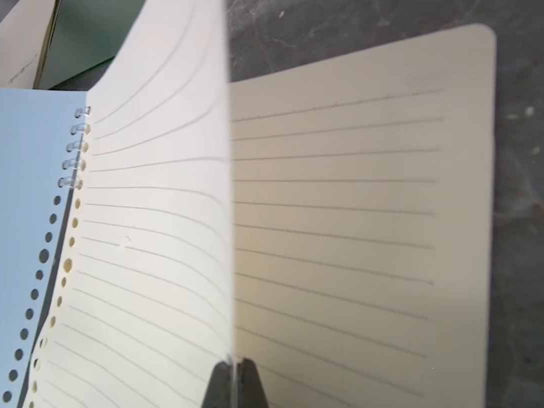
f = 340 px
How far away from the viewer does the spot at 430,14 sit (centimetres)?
Roughly 11 centimetres

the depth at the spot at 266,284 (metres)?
Roughly 0.12 metres

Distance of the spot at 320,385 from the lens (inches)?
Roughly 4 inches

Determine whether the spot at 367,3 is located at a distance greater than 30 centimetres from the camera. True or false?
False

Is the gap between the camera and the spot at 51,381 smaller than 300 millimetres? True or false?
True

